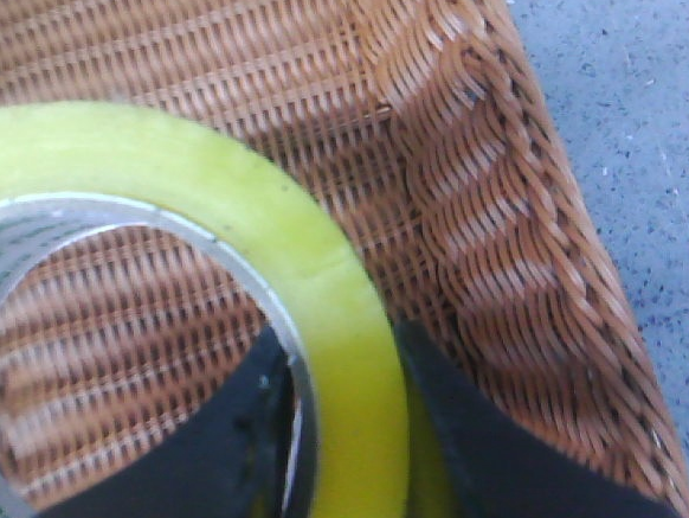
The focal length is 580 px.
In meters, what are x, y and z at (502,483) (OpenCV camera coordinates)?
(0.016, 0.023, 0.062)

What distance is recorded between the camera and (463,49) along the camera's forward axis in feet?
0.614

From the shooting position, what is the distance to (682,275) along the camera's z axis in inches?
8.97

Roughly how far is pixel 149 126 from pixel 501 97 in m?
0.120

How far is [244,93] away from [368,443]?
0.189m

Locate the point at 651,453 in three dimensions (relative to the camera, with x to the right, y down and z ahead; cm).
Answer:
(8.2, 5.1, 16.1)

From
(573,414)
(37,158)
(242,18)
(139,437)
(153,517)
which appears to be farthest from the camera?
(242,18)

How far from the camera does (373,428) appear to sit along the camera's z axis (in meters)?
0.075

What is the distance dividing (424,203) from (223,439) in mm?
161

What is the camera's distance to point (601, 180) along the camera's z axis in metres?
0.235

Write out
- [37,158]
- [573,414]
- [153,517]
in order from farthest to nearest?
[573,414], [37,158], [153,517]

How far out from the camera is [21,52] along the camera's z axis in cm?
24.3

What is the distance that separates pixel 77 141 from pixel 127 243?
0.147 meters

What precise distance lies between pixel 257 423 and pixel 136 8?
0.223 meters

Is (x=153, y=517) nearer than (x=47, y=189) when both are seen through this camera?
Yes

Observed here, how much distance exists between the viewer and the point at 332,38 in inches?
9.37

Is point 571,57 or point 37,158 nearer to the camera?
point 37,158

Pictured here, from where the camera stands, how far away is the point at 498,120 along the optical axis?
0.593ft

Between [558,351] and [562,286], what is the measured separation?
2.1 cm

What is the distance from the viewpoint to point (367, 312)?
9.7cm

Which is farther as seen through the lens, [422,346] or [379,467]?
[422,346]

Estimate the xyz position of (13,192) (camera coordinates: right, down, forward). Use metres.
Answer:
(-0.051, -0.010, 0.089)

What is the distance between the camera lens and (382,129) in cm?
23.1
